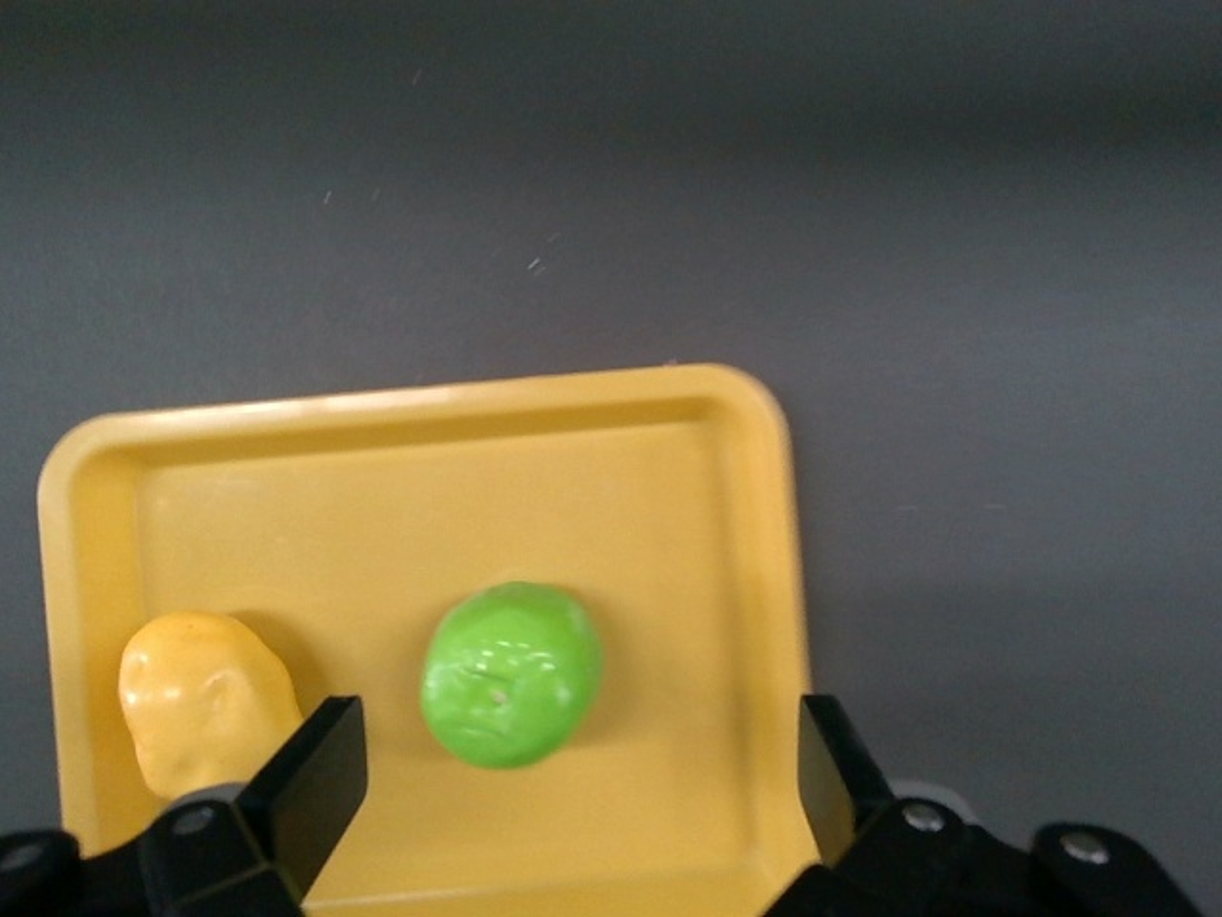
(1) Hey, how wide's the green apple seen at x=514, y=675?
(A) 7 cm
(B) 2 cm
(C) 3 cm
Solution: (A)
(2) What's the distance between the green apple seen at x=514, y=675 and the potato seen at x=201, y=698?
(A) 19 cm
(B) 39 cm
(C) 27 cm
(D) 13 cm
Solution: (D)
